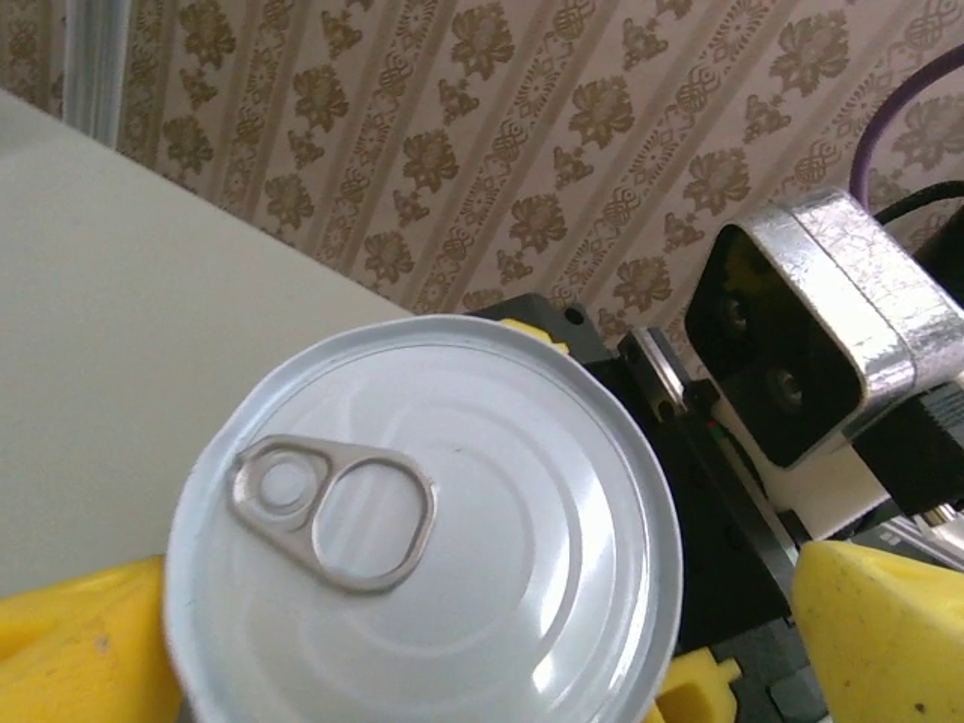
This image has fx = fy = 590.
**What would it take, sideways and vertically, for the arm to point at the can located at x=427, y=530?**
Left 0.011 m; up 0.013 m

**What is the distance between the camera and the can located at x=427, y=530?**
0.085 m

